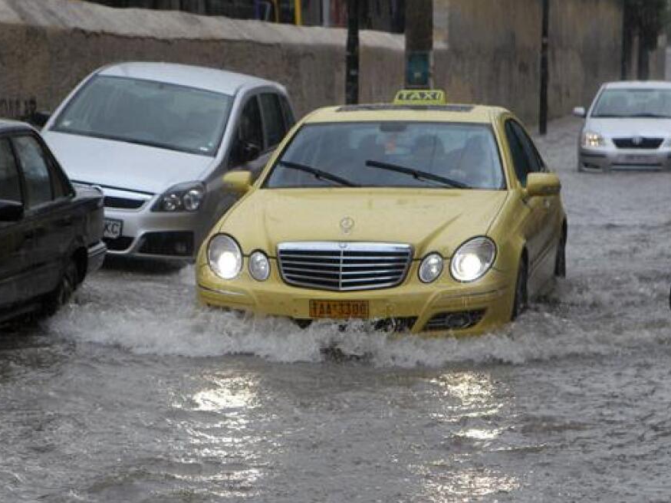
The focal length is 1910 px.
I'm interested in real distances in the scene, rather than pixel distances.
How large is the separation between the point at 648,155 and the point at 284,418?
21.1 metres

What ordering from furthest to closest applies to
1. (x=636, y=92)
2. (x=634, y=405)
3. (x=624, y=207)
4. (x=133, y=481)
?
(x=636, y=92) > (x=624, y=207) > (x=634, y=405) > (x=133, y=481)

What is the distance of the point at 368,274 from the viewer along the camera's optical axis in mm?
10710

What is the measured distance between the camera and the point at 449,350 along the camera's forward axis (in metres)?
10.7

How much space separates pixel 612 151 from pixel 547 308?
16788 mm

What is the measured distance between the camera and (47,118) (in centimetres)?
1628

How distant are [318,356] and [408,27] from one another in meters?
11.3

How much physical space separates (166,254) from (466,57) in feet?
85.1

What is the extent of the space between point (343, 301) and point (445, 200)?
1.25 m

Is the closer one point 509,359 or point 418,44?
point 509,359

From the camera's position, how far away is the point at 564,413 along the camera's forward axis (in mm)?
9378

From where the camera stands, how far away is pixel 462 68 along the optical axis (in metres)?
39.4

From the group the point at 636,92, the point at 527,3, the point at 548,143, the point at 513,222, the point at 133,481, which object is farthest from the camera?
the point at 527,3

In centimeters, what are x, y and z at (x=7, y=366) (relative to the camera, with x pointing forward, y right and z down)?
(1035, -178, 63)

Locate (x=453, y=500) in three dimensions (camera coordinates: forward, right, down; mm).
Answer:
(7482, 464, 977)

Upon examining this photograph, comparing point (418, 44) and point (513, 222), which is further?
point (418, 44)

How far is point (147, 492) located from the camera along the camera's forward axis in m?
7.55

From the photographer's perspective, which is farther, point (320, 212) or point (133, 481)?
point (320, 212)

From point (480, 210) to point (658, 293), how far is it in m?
3.55

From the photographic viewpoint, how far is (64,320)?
1188cm

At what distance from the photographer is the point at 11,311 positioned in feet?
35.9

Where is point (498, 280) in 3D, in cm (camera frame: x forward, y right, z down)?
(1091, 94, 16)

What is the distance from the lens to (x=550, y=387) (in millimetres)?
10089
